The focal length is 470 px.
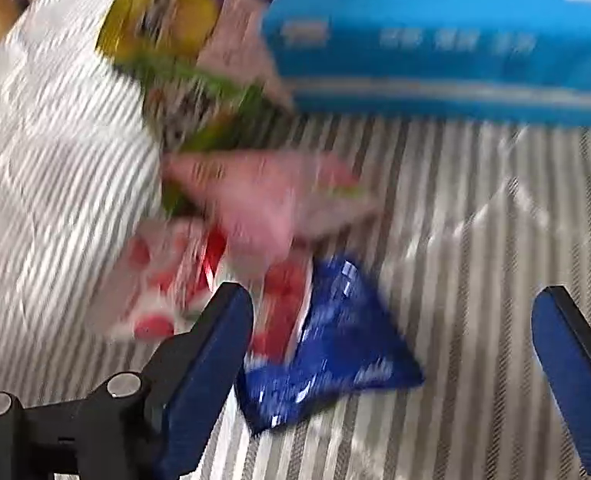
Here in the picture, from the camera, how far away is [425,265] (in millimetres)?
168

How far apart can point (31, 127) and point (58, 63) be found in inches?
2.62

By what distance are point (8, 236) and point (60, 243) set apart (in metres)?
0.050

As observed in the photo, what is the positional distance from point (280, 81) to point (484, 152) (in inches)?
3.65

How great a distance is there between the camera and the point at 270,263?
158 mm

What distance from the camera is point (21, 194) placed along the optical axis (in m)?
0.261

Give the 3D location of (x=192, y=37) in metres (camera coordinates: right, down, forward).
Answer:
(-0.054, -0.096, 0.214)

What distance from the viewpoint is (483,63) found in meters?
0.155

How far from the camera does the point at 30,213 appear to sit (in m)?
0.250

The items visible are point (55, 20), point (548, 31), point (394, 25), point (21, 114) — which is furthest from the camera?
point (55, 20)

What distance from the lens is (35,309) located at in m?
0.219

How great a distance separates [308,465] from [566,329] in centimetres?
10.4

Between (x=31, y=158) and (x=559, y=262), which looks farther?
(x=31, y=158)

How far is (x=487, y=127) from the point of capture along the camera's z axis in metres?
0.186

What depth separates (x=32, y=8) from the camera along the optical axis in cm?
41.3

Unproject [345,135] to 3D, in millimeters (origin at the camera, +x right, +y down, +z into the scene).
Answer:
(22, -46, 206)

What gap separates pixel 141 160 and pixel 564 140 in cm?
20.4

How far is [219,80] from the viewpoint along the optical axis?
0.621 ft

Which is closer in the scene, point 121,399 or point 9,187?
point 121,399

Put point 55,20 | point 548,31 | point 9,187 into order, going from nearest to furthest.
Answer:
point 548,31
point 9,187
point 55,20

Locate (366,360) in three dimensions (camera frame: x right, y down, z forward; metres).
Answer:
(0.021, 0.038, 0.144)

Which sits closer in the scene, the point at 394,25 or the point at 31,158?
the point at 394,25

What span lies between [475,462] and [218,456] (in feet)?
0.292
